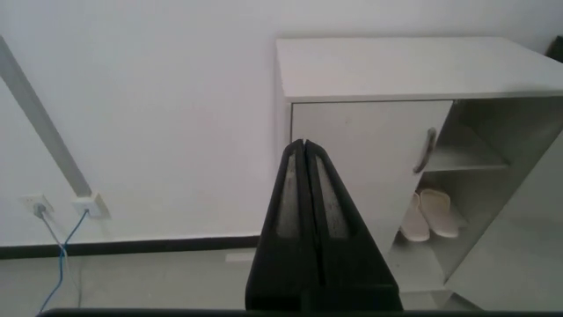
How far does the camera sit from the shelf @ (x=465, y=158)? Around 72.5 cm
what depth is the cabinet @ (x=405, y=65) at Around 55.1 cm
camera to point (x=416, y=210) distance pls Around 87.6 cm
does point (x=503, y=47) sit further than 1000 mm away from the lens No
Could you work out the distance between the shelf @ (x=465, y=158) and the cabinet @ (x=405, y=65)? Around 34.0 cm
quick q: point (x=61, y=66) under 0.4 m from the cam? No
